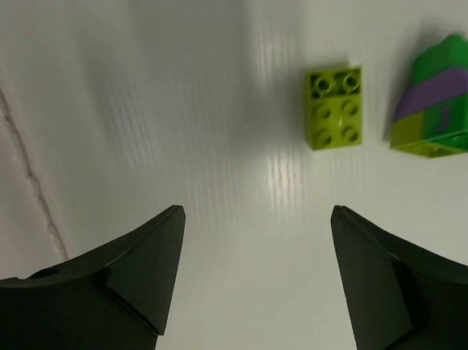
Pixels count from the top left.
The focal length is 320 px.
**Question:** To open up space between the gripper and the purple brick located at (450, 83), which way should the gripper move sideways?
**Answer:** Left

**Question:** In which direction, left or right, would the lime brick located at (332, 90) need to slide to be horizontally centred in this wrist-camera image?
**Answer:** Left

